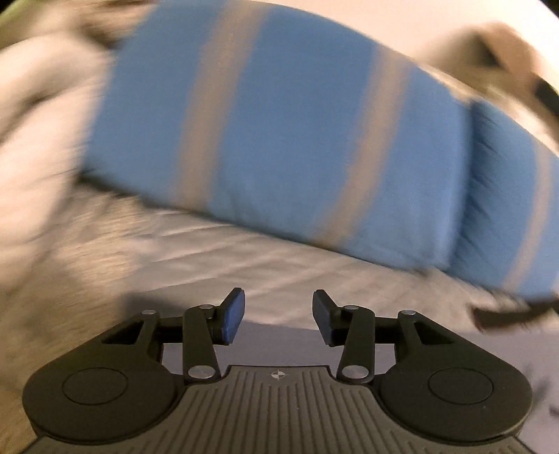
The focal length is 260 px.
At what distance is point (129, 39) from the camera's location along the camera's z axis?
9.04 inches

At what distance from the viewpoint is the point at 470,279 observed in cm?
37.5

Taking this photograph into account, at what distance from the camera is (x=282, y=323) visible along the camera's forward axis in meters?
0.264

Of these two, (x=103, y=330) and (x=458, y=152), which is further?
(x=458, y=152)

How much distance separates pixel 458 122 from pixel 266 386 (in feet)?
1.473

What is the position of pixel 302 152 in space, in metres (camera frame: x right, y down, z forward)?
(0.028, -0.099, 0.295)

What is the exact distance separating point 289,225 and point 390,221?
0.451 feet

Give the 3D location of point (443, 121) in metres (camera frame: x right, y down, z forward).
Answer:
(0.243, -0.171, 0.303)

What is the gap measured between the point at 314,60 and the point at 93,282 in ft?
1.168

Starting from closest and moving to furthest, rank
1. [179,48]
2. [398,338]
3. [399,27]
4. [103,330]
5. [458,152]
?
[398,338] < [103,330] < [179,48] < [458,152] < [399,27]

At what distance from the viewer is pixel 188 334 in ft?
0.270

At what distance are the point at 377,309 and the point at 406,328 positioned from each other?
0.239 metres

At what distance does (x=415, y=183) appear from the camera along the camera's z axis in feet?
1.029

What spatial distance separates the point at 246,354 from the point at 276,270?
12.2cm

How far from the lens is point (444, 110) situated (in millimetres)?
301

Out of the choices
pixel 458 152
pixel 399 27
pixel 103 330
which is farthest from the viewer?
pixel 399 27

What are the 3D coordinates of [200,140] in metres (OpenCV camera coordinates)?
(-0.091, -0.111, 0.281)

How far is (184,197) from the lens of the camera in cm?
32.0

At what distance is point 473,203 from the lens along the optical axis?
34.2 cm

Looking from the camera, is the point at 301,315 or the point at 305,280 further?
the point at 305,280

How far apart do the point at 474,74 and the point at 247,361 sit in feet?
2.770

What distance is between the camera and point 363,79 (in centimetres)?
27.4
